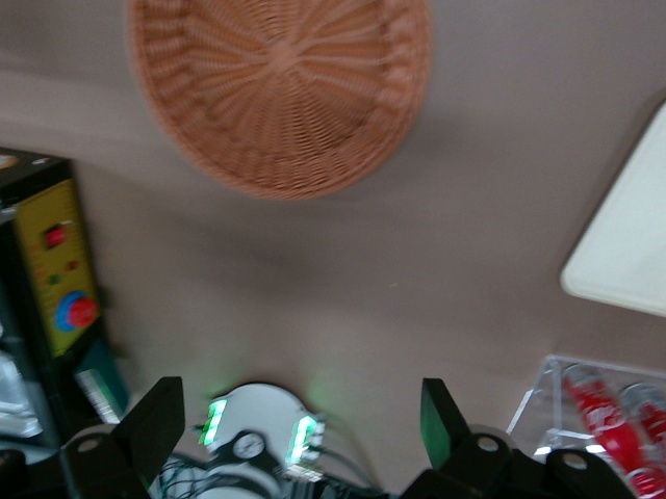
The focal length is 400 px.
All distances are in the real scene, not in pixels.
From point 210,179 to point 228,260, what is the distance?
0.399ft

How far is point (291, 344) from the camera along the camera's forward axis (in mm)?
648

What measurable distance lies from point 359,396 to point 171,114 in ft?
1.71

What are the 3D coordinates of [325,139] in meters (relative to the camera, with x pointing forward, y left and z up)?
(0.463, 0.012, 0.132)

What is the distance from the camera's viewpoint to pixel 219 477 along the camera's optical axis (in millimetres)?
561

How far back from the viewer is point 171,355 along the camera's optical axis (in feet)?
2.26

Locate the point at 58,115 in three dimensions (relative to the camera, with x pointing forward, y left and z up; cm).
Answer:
(49.5, 34.2, 17.2)

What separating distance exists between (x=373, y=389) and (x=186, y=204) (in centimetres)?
41.9

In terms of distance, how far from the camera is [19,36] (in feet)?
1.49

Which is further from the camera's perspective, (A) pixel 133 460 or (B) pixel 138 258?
(B) pixel 138 258

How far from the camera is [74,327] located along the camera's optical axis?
568mm

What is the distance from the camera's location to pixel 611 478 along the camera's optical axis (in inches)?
3.58

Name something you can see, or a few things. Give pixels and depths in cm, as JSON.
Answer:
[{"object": "basket", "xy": [282, 89], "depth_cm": 44.1}, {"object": "red button", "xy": [82, 312], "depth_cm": 56.4}]

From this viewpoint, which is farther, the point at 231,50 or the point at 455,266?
the point at 455,266

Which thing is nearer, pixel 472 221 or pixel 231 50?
pixel 231 50

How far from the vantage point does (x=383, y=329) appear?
24.09 inches

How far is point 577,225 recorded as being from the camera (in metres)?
0.50

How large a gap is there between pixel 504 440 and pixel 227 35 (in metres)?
0.45
